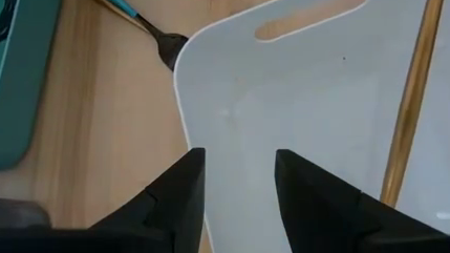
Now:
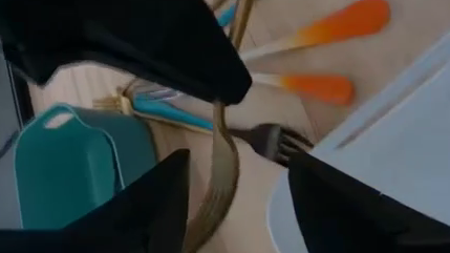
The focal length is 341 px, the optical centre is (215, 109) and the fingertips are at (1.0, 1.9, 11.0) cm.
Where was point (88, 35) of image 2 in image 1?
out of view
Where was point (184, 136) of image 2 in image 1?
[99, 14]
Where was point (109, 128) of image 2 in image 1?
out of view
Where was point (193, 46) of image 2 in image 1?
out of view
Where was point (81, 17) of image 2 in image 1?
out of view
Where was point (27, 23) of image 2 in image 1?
out of view
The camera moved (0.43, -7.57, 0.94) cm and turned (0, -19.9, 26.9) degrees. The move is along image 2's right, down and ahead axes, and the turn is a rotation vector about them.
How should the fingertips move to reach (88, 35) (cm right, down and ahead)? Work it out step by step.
Same point in image 1: out of view, so can't triangulate
Depth by eye ~ 10.6 cm
Right of the camera = (x - centre x) * depth / focal length = (88 - 215) * 10.6 / 341 = -3.9 cm
Down from the camera = (y - centre y) * depth / focal length = (35 - 109) * 10.6 / 341 = -2.3 cm
From the fingertips = (right, down, depth) - fingertips = (-3.9, -2.3, 10.6) - (1.0, 1.9, 11.0) = (-4.9, -4.2, -0.4) cm
Between the fingers? no
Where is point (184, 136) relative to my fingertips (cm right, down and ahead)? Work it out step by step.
Same point in image 1: (99, 14)
Lens distortion: small
With the camera's turn undone = (99, 14) rotated by (0, 19.9, -26.9) degrees = (190, 53)
Shift in y = 53 - 136 = -83 px
Pixels from centre = 53 - 109 = -56 px
Depth = (focal length * move down - pixels from centre * move ahead) / shift = (341 * (-7.57) - (-56) * 0.94) / (-83) = (-2581.37 - (-52.64)) / (-83) = -2528.73 / (-83) = 30.5 cm
Right of the camera = (x - centre x) * depth / focal length = (184 - 215) * 30.5 / 341 = -2.8 cm
Down from the camera = (y - centre y) * depth / focal length = (136 - 109) * 30.5 / 341 = 2.4 cm
From the fingertips = (right, down, depth) - fingertips = (-2.8, 2.4, 30.5) - (1.0, 1.9, 11.0) = (-3.8, 0.5, 19.5) cm
Between the fingers? no
